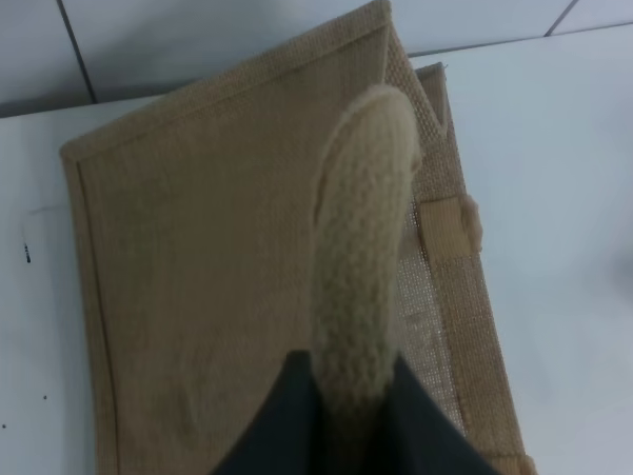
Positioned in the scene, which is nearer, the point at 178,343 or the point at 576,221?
the point at 178,343

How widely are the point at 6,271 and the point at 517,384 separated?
1.306 ft

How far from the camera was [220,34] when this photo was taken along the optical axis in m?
0.496

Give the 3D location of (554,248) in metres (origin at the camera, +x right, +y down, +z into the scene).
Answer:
(0.201, 0.009, 0.544)

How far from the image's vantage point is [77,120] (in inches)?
20.17

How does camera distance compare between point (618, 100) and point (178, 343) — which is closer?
point (178, 343)

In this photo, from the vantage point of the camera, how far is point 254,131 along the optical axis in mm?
416

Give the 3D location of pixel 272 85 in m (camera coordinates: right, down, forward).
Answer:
(-0.028, -0.097, 0.410)

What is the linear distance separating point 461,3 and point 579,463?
0.375 m

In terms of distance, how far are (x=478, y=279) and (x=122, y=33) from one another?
312mm

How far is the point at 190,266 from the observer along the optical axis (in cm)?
43.5

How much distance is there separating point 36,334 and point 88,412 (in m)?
0.068

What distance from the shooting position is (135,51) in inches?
19.44

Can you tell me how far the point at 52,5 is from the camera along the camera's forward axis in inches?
16.74

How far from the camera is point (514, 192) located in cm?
55.2

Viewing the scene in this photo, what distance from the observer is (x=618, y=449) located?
1.674 feet

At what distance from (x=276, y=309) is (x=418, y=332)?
0.104m

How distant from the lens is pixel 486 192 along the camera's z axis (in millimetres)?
547

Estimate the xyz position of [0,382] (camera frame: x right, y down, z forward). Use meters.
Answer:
(-0.223, 0.103, 0.459)

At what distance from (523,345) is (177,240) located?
28.6cm

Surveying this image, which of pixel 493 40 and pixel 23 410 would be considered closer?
pixel 23 410
